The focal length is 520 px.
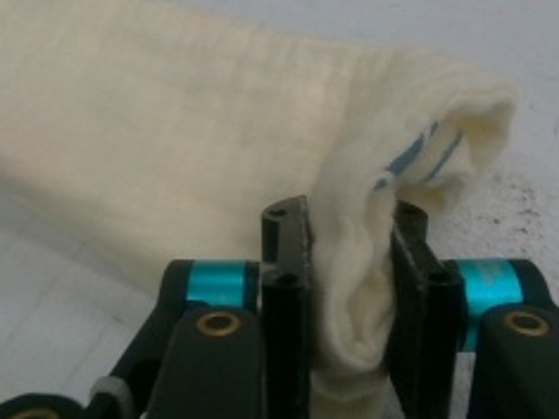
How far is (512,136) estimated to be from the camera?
12.6cm

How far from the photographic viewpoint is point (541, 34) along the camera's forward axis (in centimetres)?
14.2

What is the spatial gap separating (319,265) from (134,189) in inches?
1.79

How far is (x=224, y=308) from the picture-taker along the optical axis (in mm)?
69

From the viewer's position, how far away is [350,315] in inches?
3.26

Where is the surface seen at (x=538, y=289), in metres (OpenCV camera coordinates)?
(0.038, 0.012, 0.075)

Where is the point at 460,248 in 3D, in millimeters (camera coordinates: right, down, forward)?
(38, 8, 108)

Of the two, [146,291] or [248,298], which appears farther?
[146,291]

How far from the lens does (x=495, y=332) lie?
2.54 inches

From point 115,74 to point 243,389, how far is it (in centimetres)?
10.0

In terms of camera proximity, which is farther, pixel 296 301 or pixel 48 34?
pixel 48 34

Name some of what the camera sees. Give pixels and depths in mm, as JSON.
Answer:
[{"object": "cloth", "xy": [353, 296], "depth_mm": 83}]

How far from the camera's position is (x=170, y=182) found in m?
0.108

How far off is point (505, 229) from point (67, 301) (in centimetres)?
10.2

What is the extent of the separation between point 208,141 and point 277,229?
0.034 meters

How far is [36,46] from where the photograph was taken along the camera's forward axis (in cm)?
14.4

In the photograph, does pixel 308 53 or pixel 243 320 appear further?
pixel 308 53

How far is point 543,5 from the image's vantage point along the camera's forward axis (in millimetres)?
148
